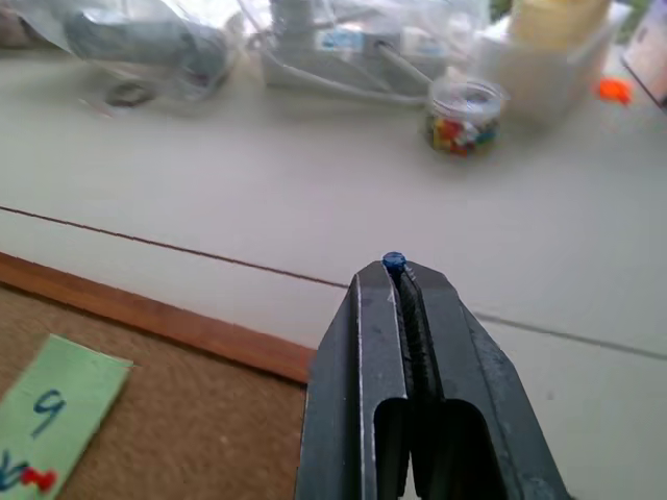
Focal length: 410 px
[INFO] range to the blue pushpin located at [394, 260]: 9.4 cm
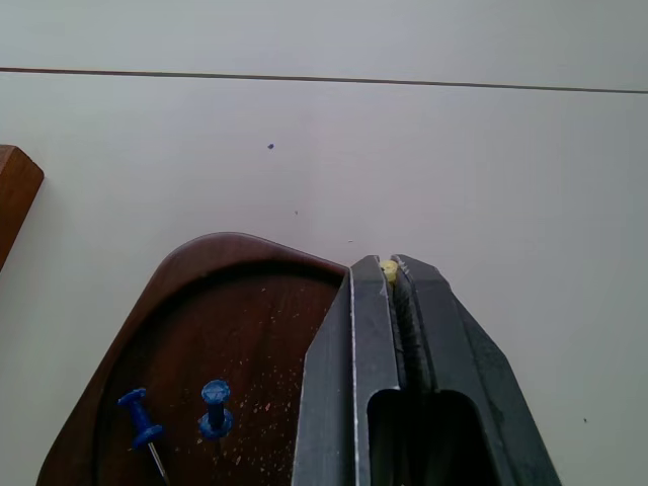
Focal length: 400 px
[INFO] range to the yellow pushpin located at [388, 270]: 9.0 cm
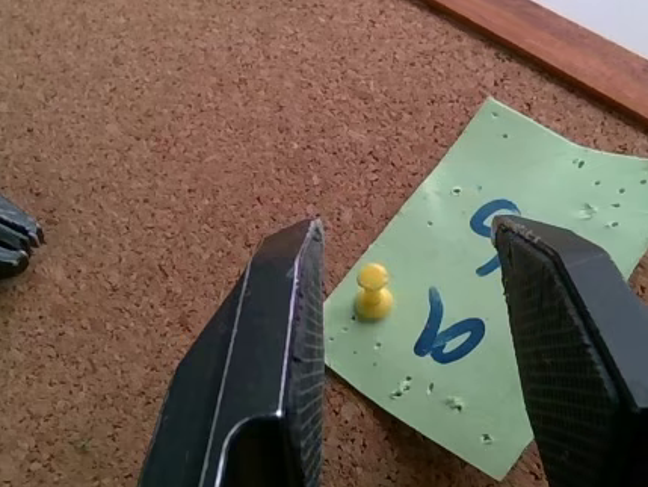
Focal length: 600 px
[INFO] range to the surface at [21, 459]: 12.4 cm
